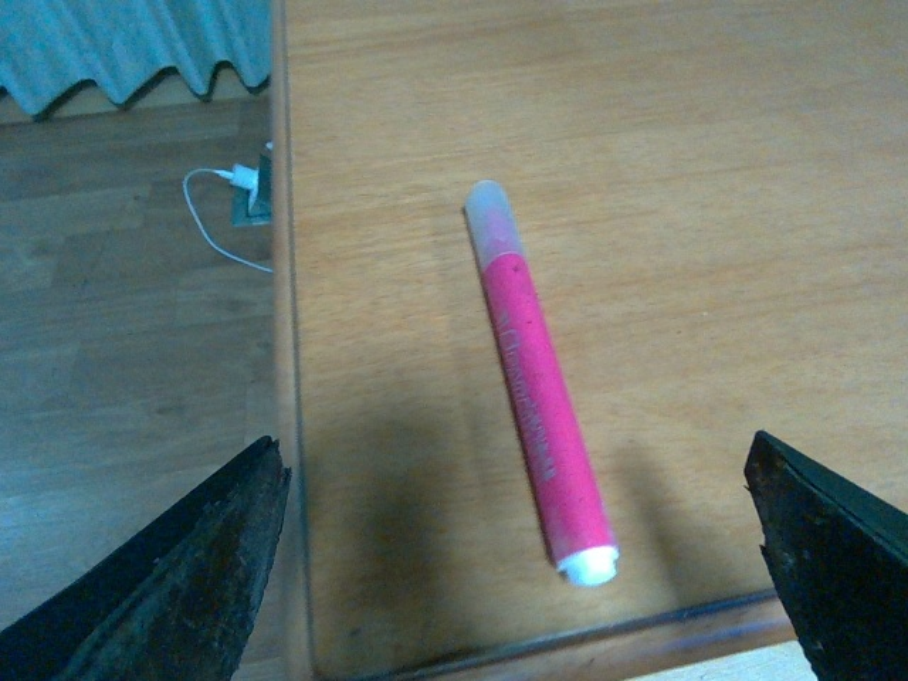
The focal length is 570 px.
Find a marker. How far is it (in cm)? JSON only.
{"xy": [538, 383], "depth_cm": 15.4}
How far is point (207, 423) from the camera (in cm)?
74.9
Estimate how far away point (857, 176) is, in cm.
21.9
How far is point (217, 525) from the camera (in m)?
0.077
